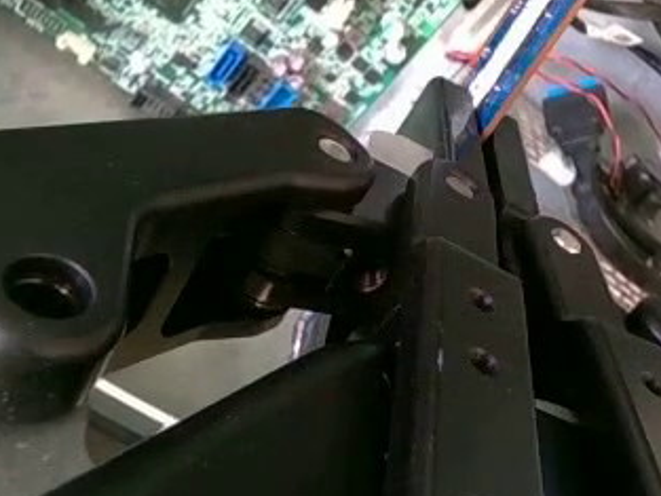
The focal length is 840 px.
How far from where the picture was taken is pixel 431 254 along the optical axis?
97mm

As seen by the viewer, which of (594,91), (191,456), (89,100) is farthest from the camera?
(89,100)

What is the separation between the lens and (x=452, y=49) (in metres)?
0.312

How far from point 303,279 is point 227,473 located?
4.3 centimetres

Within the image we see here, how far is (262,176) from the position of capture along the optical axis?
100 mm

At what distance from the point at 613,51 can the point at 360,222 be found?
23.4 cm

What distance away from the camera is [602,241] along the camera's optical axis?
0.253m

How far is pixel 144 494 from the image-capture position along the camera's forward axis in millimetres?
64

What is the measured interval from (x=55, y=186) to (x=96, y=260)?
0.010 m

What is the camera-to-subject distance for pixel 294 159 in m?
0.107

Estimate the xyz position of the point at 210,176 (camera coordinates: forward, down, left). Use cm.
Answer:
(9.5, -0.8, 1.3)

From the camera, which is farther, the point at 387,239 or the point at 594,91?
the point at 594,91

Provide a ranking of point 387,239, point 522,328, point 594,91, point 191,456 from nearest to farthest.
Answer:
1. point 191,456
2. point 522,328
3. point 387,239
4. point 594,91

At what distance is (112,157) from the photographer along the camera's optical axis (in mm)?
90

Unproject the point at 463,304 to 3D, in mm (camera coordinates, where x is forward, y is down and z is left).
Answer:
(90, 6, -14)

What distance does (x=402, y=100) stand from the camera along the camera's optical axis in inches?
12.81

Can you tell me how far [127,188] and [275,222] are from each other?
22mm

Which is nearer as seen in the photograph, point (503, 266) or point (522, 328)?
point (522, 328)

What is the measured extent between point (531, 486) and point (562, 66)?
261 mm

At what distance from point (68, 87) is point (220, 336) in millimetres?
234

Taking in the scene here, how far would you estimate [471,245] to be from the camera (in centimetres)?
10.6

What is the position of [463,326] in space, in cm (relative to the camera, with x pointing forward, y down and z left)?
(8.7, 0.8, -1.4)

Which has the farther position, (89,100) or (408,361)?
(89,100)
